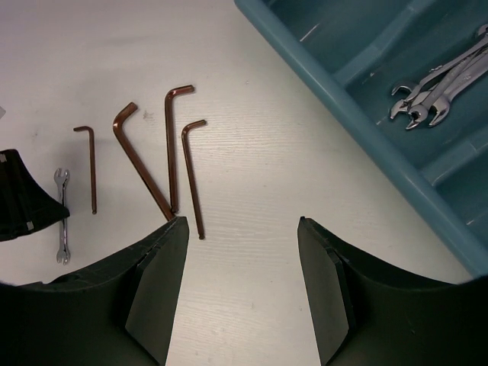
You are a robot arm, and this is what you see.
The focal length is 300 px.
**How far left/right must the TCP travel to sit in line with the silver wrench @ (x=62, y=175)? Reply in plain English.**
Best guess: 259 mm to the left.

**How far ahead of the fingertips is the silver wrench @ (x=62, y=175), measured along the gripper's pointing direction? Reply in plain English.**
Looks like 204 mm.

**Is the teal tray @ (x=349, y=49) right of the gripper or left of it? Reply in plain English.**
I'd say right.

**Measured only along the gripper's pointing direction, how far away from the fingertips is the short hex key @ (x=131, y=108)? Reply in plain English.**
253 mm or so.

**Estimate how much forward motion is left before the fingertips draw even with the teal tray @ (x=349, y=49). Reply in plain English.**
244 mm forward.

